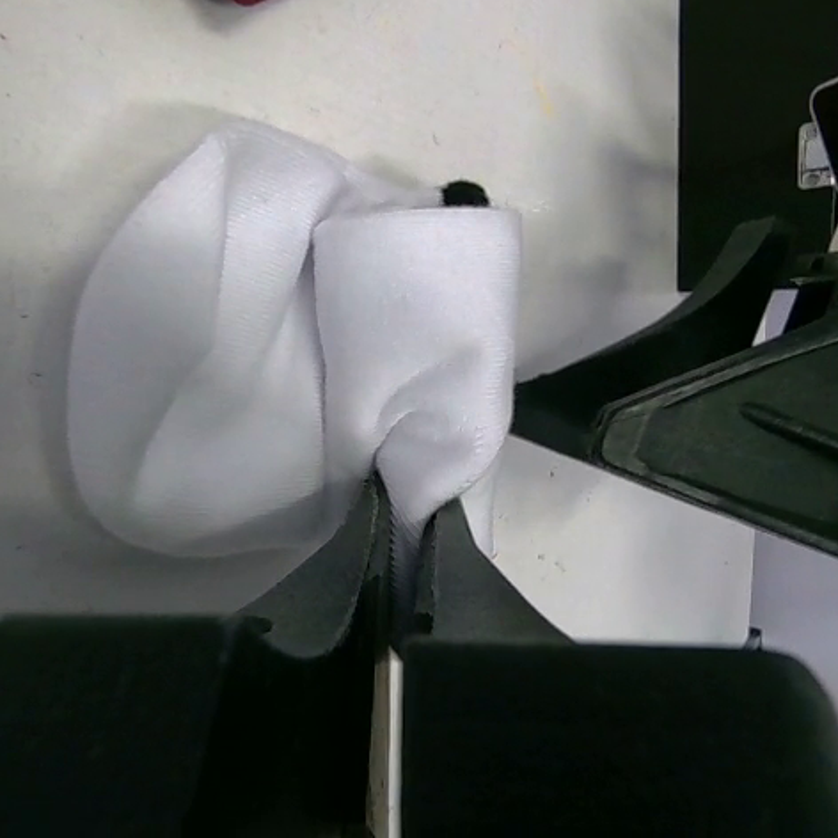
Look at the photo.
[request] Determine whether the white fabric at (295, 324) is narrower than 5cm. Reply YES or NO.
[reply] NO
